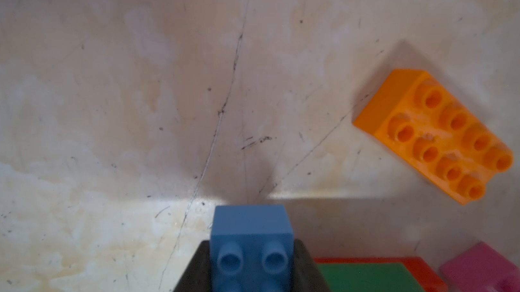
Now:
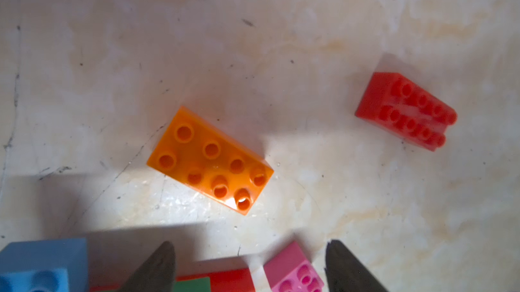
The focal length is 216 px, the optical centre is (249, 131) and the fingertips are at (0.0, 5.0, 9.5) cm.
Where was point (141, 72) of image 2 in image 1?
[359, 29]
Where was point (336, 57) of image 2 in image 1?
out of view
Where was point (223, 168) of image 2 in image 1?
[463, 146]
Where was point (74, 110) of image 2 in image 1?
[285, 74]
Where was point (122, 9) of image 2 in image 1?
out of view
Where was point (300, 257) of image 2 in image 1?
[506, 263]
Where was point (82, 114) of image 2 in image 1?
[292, 79]
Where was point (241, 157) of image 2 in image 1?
[487, 134]
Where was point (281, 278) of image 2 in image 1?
[481, 282]
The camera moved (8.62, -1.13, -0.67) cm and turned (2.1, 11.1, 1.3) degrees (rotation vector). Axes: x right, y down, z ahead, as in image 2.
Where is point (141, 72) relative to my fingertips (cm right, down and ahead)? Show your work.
Same point in image 1: (359, 29)
Lens distortion: small
Corrected for the turn = (359, 29) rotated by (-2.1, -11.1, -1.3) degrees = (307, 44)
Shift in x = 307 - 141 = 166 px
Pixels from centre = 307 - 249 = 58 px
Depth = (focal length * move right - pixels from centre * move ahead) / shift = (216 * 8.62 - 58 * (-0.67)) / 166 = (1861.92 - (-38.86)) / 166 = 1900.78 / 166 = 11.5 cm
Right of the camera ~ -5.8 cm
Down from the camera ~ -2.9 cm
From the fingertips = (right, down, depth) - fingertips = (-5.8, -2.9, 11.5) - (0.0, 5.0, 9.5) = (-5.8, -7.9, 2.0) cm
Is that point where the fingertips would close? no
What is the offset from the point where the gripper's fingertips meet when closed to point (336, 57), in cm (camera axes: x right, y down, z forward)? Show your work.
Same point in image 1: out of view, so can't triangulate
Depth ~ 14.0 cm
Right of the camera ~ 5.6 cm
Down from the camera ~ -4.5 cm
From the fingertips = (right, down, depth) - fingertips = (5.6, -4.5, 14.0) - (0.0, 5.0, 9.5) = (5.6, -9.5, 4.5) cm
Is that point where the fingertips would close? no
